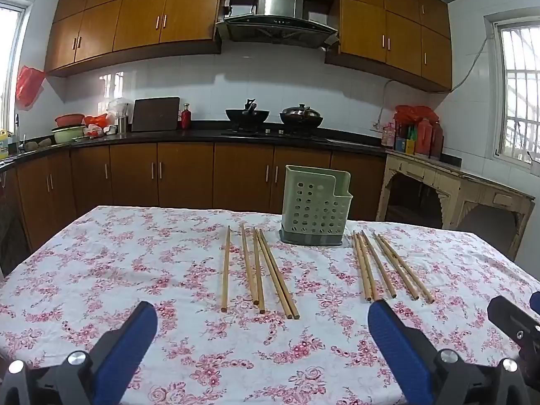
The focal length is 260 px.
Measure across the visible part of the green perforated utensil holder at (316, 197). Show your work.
True size: about 13.2 cm
Edge pixels: (283, 203), (349, 210)
Size in the image = sqrt((349 - 283)^2 + (210 - 203)^2) = 66 px
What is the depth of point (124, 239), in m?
0.46
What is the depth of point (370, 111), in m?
1.99
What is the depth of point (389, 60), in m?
1.47
